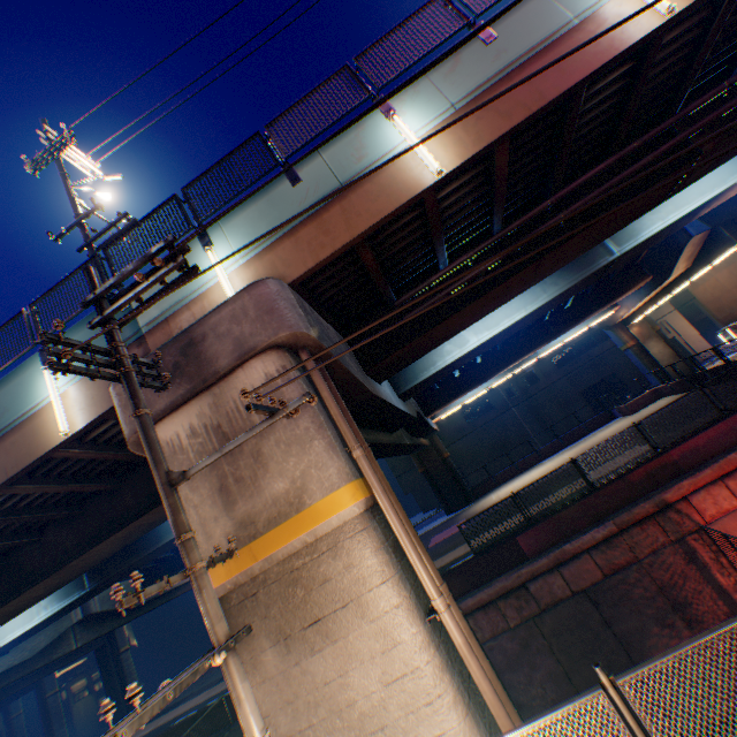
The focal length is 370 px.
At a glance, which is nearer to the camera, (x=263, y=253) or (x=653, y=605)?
(x=263, y=253)

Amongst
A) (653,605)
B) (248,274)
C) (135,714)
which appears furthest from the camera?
(653,605)

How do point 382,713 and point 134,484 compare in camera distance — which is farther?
point 134,484

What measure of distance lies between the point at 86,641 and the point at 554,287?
36.2 metres

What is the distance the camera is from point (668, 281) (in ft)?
81.5

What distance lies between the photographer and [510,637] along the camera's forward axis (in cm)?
1265

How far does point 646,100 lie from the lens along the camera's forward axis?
357 inches

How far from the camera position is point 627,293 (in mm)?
25656

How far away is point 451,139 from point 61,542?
645 inches

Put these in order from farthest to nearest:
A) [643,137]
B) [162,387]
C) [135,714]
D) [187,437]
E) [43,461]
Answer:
[643,137] > [43,461] > [187,437] > [162,387] > [135,714]

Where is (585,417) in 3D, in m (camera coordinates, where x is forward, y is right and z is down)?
(42.62, 25.11, 5.66)

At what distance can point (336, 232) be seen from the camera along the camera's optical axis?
7.80 m

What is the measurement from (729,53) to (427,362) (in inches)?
469

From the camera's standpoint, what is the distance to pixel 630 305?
92.7 ft

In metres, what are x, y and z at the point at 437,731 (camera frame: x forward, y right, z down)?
(5.01, 0.93, 4.94)

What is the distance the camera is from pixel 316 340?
7.20m

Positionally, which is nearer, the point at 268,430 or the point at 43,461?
the point at 268,430

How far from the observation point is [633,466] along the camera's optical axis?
13062 mm

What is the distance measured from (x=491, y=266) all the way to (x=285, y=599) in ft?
29.5

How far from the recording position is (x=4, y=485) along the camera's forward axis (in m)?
8.84

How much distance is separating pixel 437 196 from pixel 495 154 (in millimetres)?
1405

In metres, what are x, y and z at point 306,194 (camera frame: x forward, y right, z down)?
(8.15, -1.36, -3.86)

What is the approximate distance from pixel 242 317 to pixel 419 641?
6.06 metres
